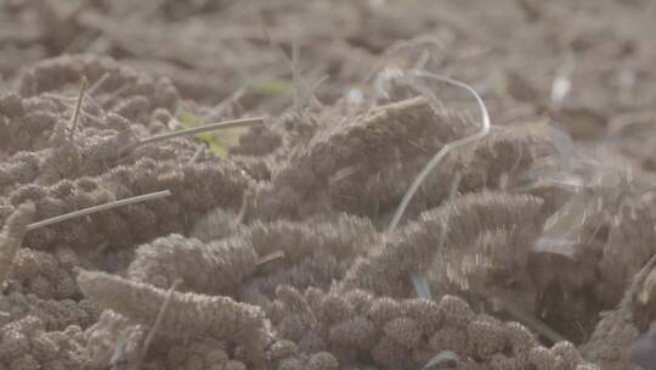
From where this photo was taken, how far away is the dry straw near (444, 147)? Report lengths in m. 0.585 m.
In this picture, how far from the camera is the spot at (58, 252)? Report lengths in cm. 51.9 cm.
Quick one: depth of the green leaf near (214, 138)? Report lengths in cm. 62.8 cm.
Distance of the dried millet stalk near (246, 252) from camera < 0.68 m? Yes.
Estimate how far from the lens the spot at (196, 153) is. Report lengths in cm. 58.3 cm.
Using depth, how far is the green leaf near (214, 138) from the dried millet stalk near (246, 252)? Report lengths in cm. 11.8 cm.
